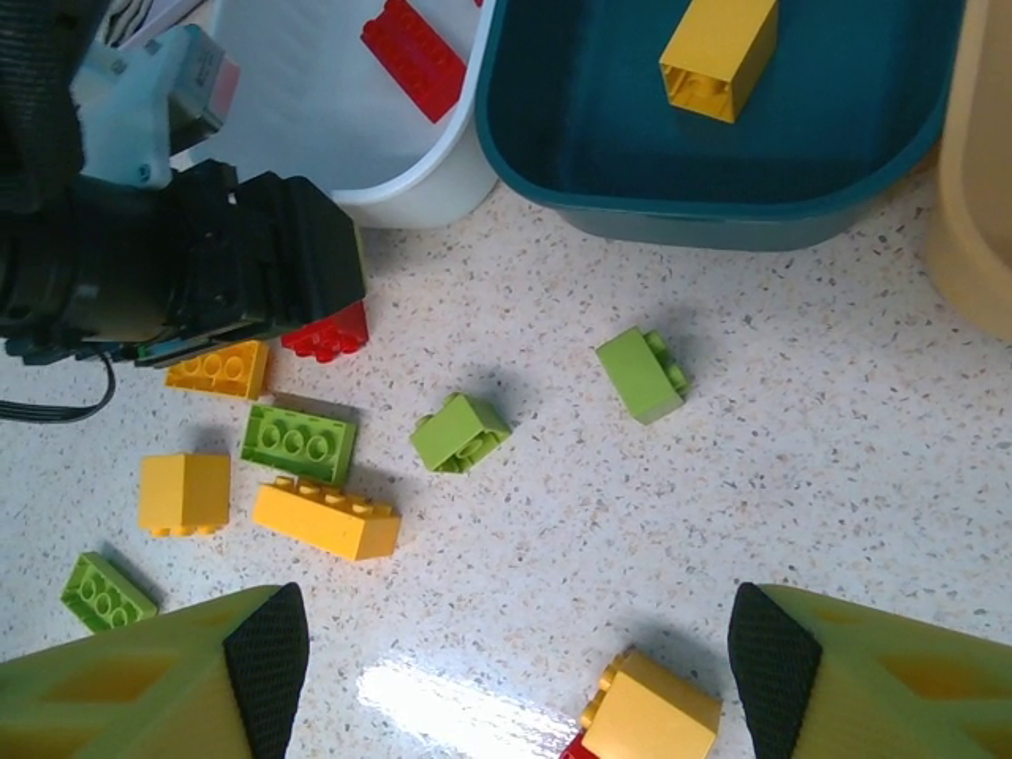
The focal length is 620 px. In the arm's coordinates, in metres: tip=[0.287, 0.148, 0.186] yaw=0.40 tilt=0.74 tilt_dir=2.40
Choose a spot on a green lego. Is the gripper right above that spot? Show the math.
Green lego: pixel (465, 430)
Spot straight below the gripper: (671, 550)
Gap right in the image ≈ -0.078 m
Gap up in the image ≈ 0.049 m
Image right, in the arm's axes = (cos(yaw), sin(yaw)) = (cos(0.40), sin(0.40)) = (0.921, 0.389)
Image up, in the arm's axes = (-sin(yaw), cos(yaw)) = (-0.389, 0.921)
Move = gap right · image right + gap up · image up = -0.078 · (0.921, 0.389) + 0.049 · (-0.389, 0.921) = (-0.091, 0.015) m
Target = tip + move = (0.287, 0.148) + (-0.091, 0.015) = (0.196, 0.163) m
Distance to move = √((-0.091)² + 0.015²) = 0.092 m
Lined up (within 0.02 m)? 0.092 ≥ 0.02, so no
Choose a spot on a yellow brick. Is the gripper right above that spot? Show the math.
Yellow brick: pixel (332, 521)
Spot straight below the gripper: (671, 550)
Gap right in the image ≈ -0.145 m
Gap up in the image ≈ 0.012 m
Image right, in the arm's axes = (cos(yaw), sin(yaw)) = (cos(0.40), sin(0.40)) = (0.921, 0.389)
Image up, in the arm's axes = (-sin(yaw), cos(yaw)) = (-0.389, 0.921)
Move = gap right · image right + gap up · image up = -0.145 · (0.921, 0.389) + 0.012 · (-0.389, 0.921) = (-0.138, -0.045) m
Target = tip + move = (0.287, 0.148) + (-0.138, -0.045) = (0.149, 0.103) m
Distance to move = √((-0.138)² + (-0.045)²) = 0.145 m
Lined up (within 0.02 m)? 0.145 ≥ 0.02, so no
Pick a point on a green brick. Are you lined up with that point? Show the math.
Green brick: pixel (296, 443)
Spot straight below the gripper: (671, 550)
Gap right in the image ≈ -0.188 m
Gap up in the image ≈ 0.052 m
Image right, in the arm's axes = (cos(yaw), sin(yaw)) = (cos(0.40), sin(0.40)) = (0.921, 0.389)
Image up, in the arm's axes = (-sin(yaw), cos(yaw)) = (-0.389, 0.921)
Move = gap right · image right + gap up · image up = -0.188 · (0.921, 0.389) + 0.052 · (-0.389, 0.921) = (-0.193, -0.025) m
Target = tip + move = (0.287, 0.148) + (-0.193, -0.025) = (0.094, 0.123) m
Distance to move = √((-0.193)² + (-0.025)²) = 0.195 m
Lined up (within 0.02 m)? 0.195 ≥ 0.02, so no
